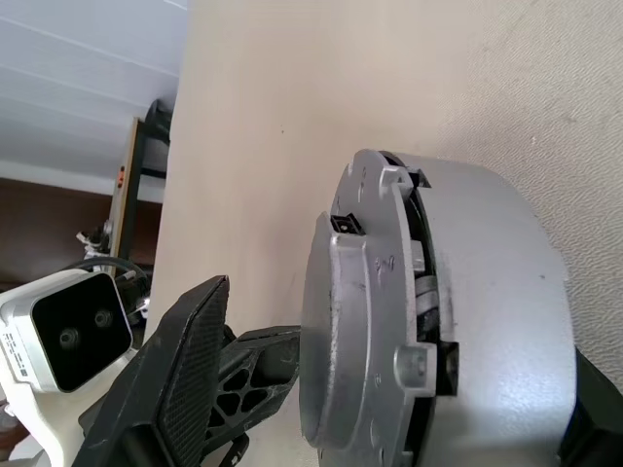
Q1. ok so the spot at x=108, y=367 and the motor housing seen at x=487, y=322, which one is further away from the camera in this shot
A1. the spot at x=108, y=367

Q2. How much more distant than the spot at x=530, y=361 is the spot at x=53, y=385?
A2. approx. 8.6 cm

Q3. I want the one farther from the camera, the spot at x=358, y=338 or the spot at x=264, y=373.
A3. the spot at x=264, y=373

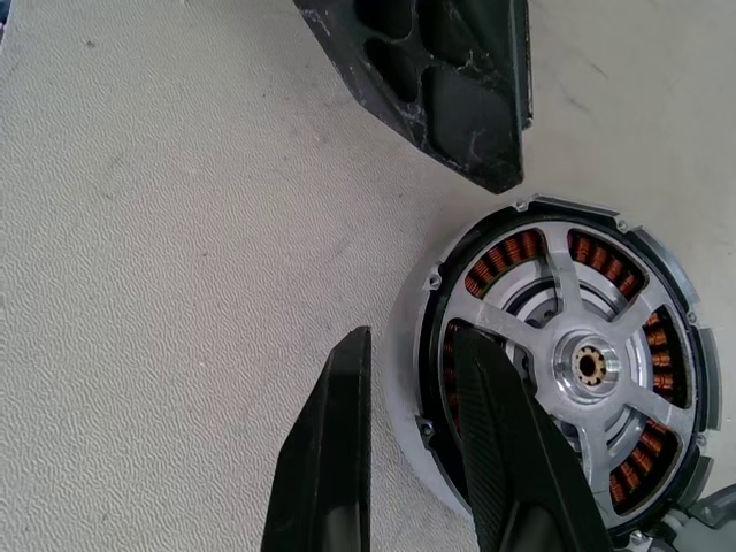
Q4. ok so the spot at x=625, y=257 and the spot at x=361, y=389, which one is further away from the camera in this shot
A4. the spot at x=625, y=257

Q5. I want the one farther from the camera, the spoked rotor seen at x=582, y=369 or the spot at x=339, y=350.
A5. the spoked rotor seen at x=582, y=369

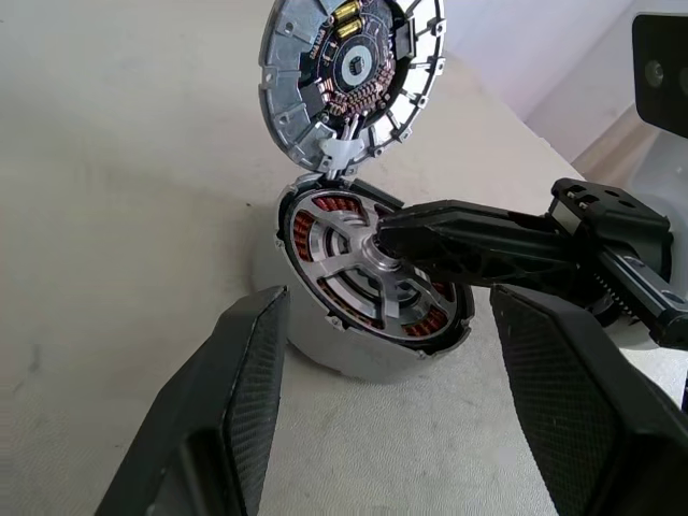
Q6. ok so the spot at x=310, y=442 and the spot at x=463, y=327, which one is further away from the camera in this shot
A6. the spot at x=463, y=327

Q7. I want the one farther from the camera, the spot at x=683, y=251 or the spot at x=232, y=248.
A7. the spot at x=232, y=248

